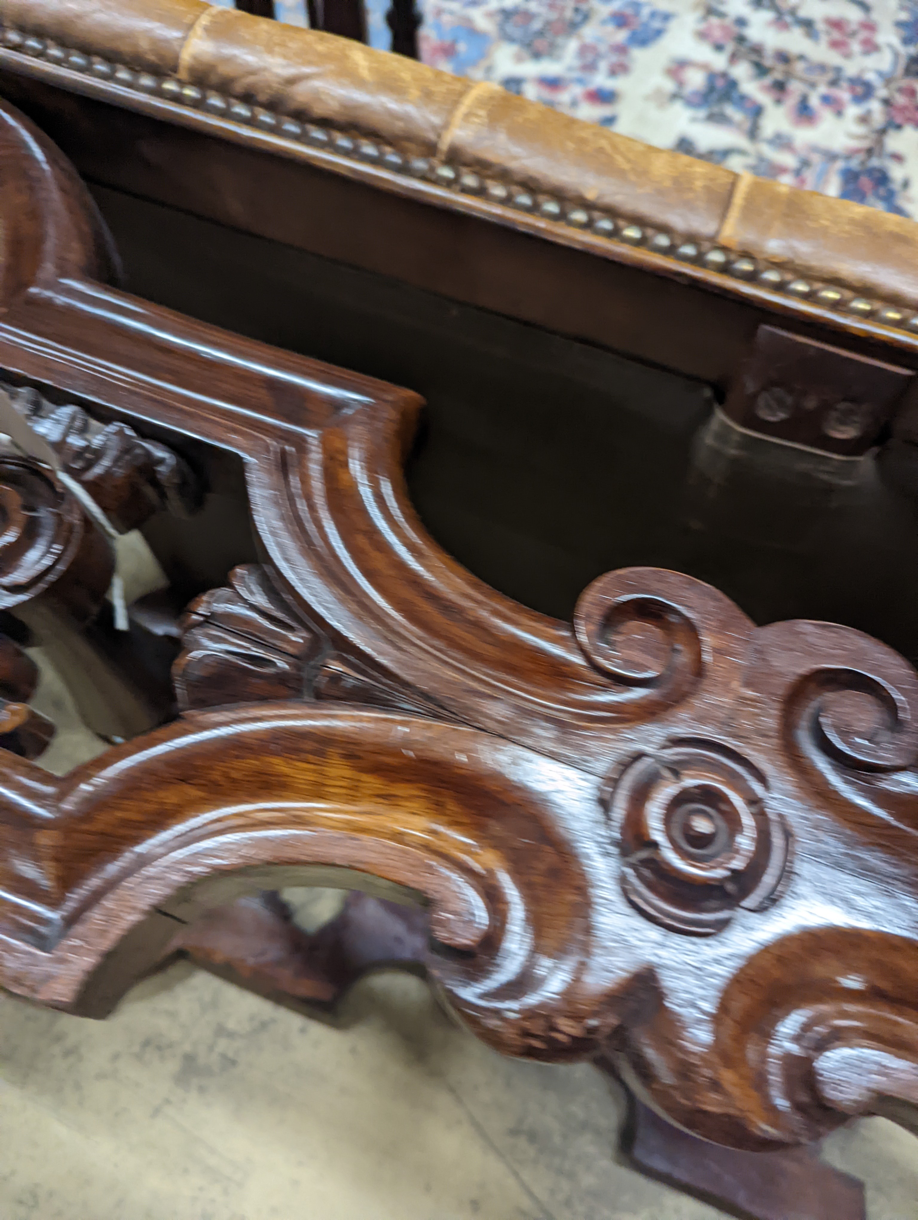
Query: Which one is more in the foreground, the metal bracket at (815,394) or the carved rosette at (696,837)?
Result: The carved rosette
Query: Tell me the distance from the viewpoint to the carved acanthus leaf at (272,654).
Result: Approx. 0.311 meters
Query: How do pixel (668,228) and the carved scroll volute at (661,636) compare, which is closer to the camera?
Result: The carved scroll volute at (661,636)
